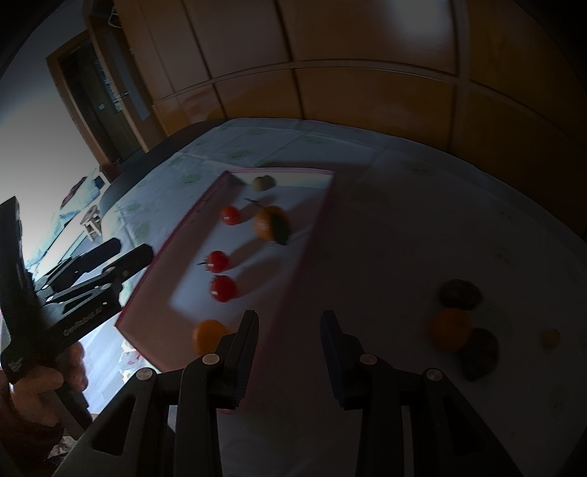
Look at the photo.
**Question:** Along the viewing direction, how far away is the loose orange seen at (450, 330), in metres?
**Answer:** 0.144 m

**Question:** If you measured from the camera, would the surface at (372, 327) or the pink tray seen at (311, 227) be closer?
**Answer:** the surface at (372, 327)

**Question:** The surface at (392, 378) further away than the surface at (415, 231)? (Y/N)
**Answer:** N

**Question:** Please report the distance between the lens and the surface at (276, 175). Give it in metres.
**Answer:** 0.325 m

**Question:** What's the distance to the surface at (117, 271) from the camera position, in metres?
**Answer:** 0.135 m

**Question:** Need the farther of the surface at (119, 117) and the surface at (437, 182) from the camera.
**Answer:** the surface at (119, 117)

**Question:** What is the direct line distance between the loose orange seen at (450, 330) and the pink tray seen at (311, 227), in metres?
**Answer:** 0.167 m

